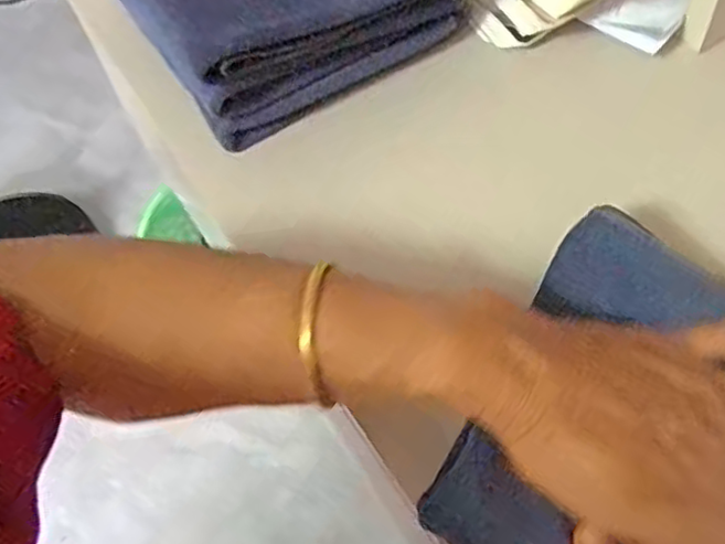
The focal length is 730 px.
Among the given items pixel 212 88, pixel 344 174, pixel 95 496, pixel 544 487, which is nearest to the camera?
pixel 544 487

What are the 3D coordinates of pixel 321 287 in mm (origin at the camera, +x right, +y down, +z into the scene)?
(-15, 6, 293)

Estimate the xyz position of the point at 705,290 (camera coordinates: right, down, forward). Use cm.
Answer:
(15.5, 0.9, 32.1)

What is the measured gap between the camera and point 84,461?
3.329 feet

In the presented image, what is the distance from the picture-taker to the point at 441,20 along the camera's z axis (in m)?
0.440

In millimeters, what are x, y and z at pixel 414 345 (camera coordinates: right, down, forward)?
(20, 28, 280)

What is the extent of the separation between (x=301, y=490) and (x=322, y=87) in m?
0.741

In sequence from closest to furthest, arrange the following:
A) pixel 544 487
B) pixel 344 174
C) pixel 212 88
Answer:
1. pixel 544 487
2. pixel 212 88
3. pixel 344 174

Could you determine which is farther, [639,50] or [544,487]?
[639,50]

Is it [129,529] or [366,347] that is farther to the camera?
[129,529]

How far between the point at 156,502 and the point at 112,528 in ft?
0.198

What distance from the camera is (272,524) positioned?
1.046m

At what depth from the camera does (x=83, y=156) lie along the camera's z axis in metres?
1.494

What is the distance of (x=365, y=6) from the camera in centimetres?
40.7

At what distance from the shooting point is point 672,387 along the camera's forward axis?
0.282 m

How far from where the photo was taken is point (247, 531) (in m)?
1.050

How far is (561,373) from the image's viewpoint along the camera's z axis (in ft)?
0.904

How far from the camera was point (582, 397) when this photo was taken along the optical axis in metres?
0.272

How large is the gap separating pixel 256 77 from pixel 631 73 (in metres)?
0.236

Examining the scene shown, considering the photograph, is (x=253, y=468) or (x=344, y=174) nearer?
(x=344, y=174)

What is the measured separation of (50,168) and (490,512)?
4.777 ft

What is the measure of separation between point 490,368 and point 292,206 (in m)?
0.250

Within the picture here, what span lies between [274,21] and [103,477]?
806 millimetres
